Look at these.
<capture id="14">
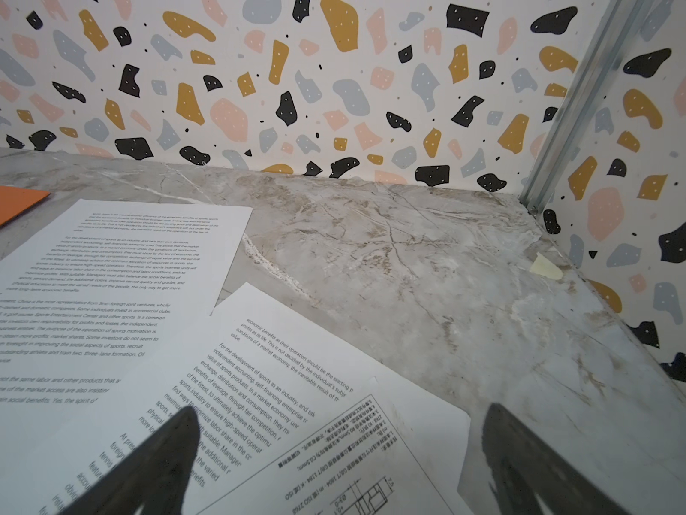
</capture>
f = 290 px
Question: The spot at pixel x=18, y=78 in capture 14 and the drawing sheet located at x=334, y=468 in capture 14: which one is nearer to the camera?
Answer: the drawing sheet located at x=334, y=468 in capture 14

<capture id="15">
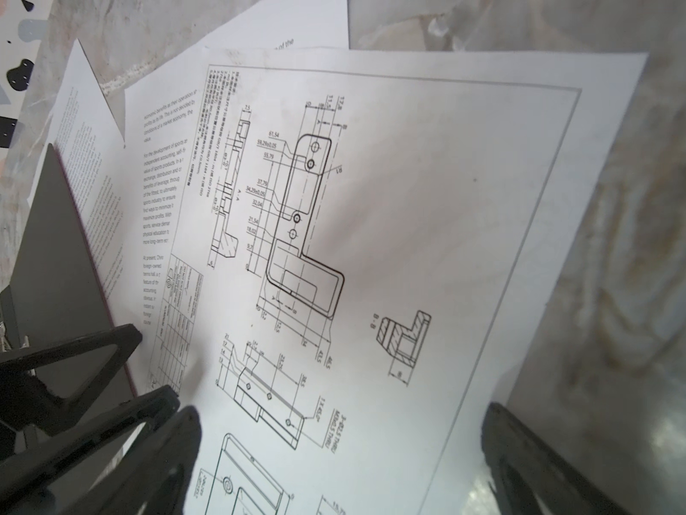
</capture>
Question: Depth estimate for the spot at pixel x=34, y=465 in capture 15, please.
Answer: 4.2 inches

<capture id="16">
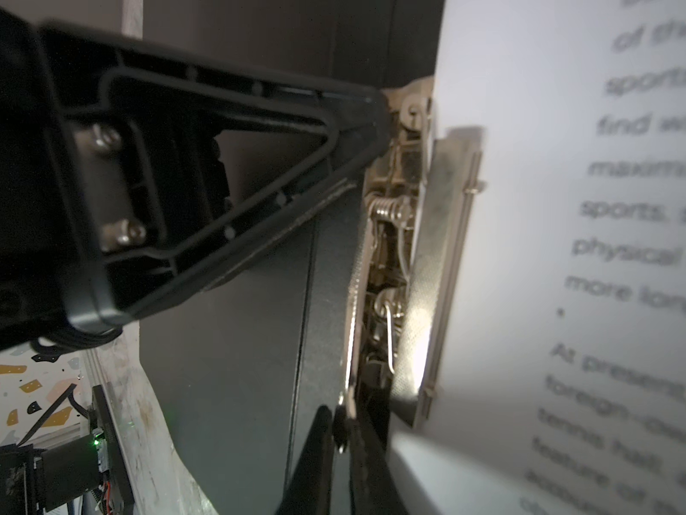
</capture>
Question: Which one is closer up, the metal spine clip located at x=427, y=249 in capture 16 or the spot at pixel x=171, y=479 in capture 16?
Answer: the metal spine clip located at x=427, y=249 in capture 16

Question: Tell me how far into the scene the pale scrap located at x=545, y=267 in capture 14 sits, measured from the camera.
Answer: 12.5 inches

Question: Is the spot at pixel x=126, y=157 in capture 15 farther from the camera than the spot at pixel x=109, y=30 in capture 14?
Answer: no

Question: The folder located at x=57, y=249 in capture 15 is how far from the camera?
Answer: 11.8 inches

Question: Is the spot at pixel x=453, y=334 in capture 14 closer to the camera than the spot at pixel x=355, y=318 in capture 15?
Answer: no

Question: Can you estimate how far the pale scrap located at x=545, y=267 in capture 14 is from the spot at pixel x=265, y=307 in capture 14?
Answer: 11.8 inches

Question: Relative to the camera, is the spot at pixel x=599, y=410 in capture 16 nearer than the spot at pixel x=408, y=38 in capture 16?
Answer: yes

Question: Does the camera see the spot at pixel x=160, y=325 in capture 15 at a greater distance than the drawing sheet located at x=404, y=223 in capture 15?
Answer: yes

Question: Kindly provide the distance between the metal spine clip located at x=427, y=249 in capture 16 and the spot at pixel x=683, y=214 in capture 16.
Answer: 1.6 inches

